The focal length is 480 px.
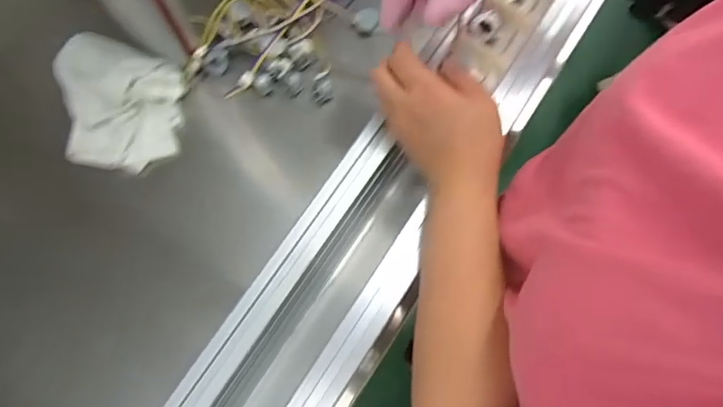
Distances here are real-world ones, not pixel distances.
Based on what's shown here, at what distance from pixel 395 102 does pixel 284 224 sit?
2.524 ft

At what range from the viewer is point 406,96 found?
36.1 cm

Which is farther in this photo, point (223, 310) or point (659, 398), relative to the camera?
point (223, 310)

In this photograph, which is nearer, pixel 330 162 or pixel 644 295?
pixel 644 295

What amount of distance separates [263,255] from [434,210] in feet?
2.62

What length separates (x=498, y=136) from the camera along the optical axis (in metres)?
0.35

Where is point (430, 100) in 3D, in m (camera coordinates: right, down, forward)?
(0.050, -0.075, 0.352)

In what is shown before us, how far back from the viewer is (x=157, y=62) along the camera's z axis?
535 mm

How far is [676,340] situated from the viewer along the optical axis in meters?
0.17

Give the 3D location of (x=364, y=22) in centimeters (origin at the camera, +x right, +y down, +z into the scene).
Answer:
(0.3, -21.6, 57.5)

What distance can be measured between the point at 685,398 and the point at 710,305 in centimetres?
3.4

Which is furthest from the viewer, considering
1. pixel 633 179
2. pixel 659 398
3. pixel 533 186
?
pixel 533 186

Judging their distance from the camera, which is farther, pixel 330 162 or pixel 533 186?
pixel 330 162

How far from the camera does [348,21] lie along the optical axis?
579 millimetres

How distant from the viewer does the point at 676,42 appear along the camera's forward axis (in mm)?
255

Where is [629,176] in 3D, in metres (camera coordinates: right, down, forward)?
(0.130, -0.013, 0.234)

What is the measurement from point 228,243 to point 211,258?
0.05m

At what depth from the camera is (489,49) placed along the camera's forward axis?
417 millimetres

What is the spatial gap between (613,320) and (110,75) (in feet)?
1.72

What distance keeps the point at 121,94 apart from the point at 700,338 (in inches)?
21.41

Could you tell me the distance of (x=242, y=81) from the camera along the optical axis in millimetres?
557

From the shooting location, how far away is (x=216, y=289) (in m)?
1.08

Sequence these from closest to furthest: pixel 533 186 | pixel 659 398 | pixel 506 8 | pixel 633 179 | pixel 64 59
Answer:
pixel 659 398 → pixel 633 179 → pixel 533 186 → pixel 506 8 → pixel 64 59
